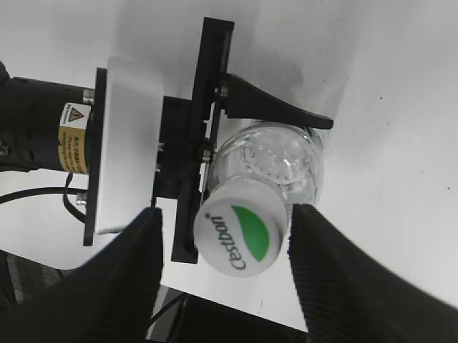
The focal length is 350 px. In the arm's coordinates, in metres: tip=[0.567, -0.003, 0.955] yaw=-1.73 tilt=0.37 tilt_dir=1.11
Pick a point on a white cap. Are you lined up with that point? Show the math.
White cap: at (240, 224)
Spot straight below the gripper: (235, 220)
Gap right in the picture ≈ 0.002 m
Gap up in the picture ≈ -0.002 m
Picture right, in the arm's axes = (cos(yaw), sin(yaw)) = (cos(-1.73), sin(-1.73)) = (-0.159, -0.987)
Picture up, in the arm's axes = (-sin(yaw), cos(yaw)) = (0.987, -0.159)
Move = gap right × picture right + gap up × picture up = 0.002 × (-0.159, -0.987) + (-0.002) × (0.987, -0.159) = (-0.002, -0.002) m
Target = tip + move = (0.567, -0.003) + (-0.002, -0.002) = (0.565, -0.005) m
Length of the move = √((-0.002)² + (-0.002)²) = 0.003 m
Lined up (within 0.02 m)? 0.003 < 0.02, so yes
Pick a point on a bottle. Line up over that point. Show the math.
Bottle: at (266, 171)
Spot straight below the gripper: (235, 220)
Gap right in the picture ≈ -0.002 m
Gap up in the picture ≈ -0.003 m
Picture right, in the arm's axes = (cos(yaw), sin(yaw)) = (cos(-1.73), sin(-1.73)) = (-0.159, -0.987)
Picture up, in the arm's axes = (-sin(yaw), cos(yaw)) = (0.987, -0.159)
Move = gap right × picture right + gap up × picture up = -0.002 × (-0.159, -0.987) + (-0.003) × (0.987, -0.159) = (-0.003, 0.002) m
Target = tip + move = (0.567, -0.003) + (-0.003, 0.002) = (0.564, -0.001) m
Length of the move = √((-0.003)² + 0.002²) = 0.004 m
Lined up before the move (within 0.02 m)? 0.004 < 0.02, so yes
